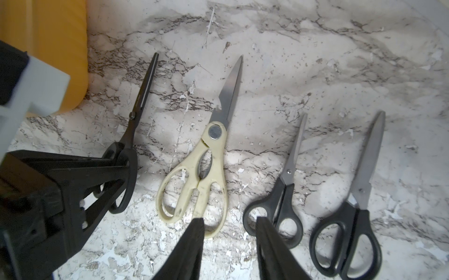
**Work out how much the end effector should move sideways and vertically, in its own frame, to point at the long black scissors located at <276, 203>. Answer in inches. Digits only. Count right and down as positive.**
2.1, 1.8

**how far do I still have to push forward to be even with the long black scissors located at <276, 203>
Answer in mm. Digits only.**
60

